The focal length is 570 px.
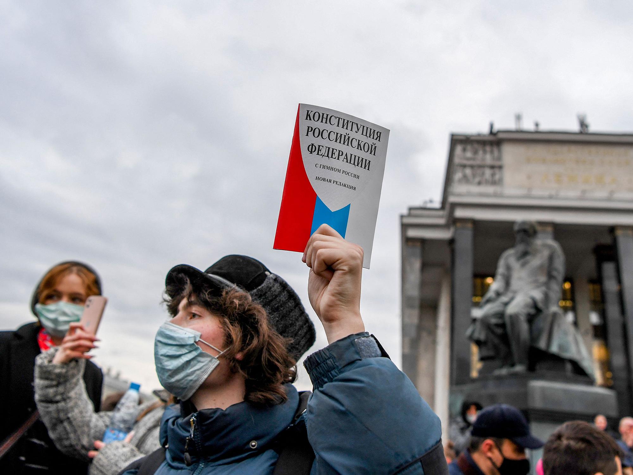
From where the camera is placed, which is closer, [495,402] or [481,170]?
[495,402]

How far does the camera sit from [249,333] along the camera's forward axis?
7.28ft

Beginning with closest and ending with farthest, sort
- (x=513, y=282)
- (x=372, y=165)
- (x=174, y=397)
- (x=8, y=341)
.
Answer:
(x=372, y=165) → (x=174, y=397) → (x=8, y=341) → (x=513, y=282)

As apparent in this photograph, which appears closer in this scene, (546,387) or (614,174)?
(546,387)

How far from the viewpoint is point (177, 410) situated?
227 cm

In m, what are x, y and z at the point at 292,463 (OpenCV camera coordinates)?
(-0.07, 0.69, 1.72)

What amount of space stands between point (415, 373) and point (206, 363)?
25442 millimetres

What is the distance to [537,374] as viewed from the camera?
39.8 feet

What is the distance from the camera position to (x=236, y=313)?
222cm

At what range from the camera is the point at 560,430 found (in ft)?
10.3

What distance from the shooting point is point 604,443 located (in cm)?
292

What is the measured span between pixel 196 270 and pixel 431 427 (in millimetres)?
1164

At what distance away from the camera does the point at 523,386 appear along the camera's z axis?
12.1m

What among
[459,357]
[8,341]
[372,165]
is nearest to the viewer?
[372,165]

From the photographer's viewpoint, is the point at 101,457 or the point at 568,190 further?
the point at 568,190

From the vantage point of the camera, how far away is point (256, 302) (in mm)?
2307

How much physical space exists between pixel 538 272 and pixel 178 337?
13270 mm

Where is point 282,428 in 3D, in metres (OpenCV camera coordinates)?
(-0.11, 0.65, 1.93)

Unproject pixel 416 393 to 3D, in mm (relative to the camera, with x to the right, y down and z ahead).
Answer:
(279, 434, 1581)

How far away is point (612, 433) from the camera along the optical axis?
37.1 feet

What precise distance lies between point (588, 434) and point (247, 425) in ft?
6.57

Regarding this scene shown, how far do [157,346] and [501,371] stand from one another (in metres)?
12.4

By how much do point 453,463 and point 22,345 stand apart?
299cm
